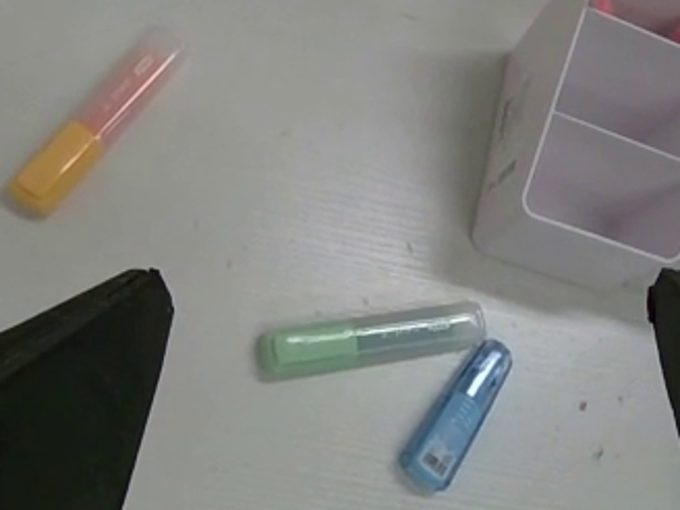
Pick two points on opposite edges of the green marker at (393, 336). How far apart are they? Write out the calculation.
Real size ~ 12.0 cm
Opposite edges: (259, 357), (484, 323)
Size in the image = sqrt((484 - 259)**2 + (357 - 323)**2) = 228 px
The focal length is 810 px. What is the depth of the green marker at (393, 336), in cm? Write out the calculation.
Distance from the camera = focal length * real size / size in the image = 810 * 12.0 / 228 = 42.6 cm
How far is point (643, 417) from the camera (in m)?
0.461
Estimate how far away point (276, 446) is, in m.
0.389
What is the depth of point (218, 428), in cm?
38.3
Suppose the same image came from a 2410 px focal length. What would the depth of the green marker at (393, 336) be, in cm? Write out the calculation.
Distance from the camera = focal length * real size / size in the image = 2410 * 12.0 / 228 = 126.8 cm
